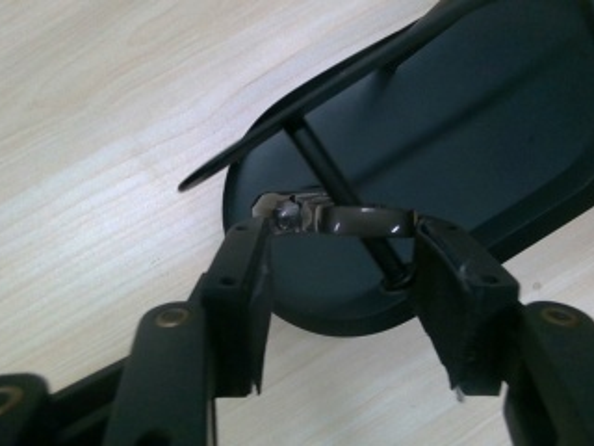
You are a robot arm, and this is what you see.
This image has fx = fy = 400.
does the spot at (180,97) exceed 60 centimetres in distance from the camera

No.

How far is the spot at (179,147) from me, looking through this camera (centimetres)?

Estimated at 25.1 centimetres.

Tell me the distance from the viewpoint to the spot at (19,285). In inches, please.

Approximately 9.9 inches.

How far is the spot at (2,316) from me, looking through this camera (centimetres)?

About 25.2 centimetres.

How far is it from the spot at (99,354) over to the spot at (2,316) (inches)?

2.5 inches

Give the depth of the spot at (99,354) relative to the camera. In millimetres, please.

Maybe 259 millimetres.

